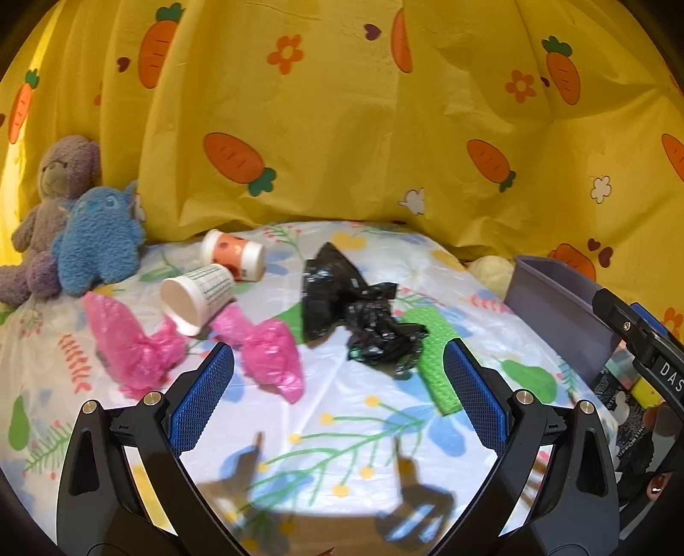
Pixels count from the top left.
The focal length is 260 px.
How far off is the yellow carrot-print cloth at (342, 128) from the spot at pixel (213, 134)?
(A) 2.0 inches
(B) 5.6 inches
(C) 3.4 inches
(D) 9.3 inches
D

quick q: the crumpled black plastic bag at (355, 308) farther from cam than the yellow carrot-print cloth at (342, 128)?
(A) Yes
(B) No
B

How far does the camera sit from the green textured strip at (431, 359)?
(A) 8.9 inches
(B) 2.8 inches
(C) 5.0 inches
(D) 1.5 inches
A

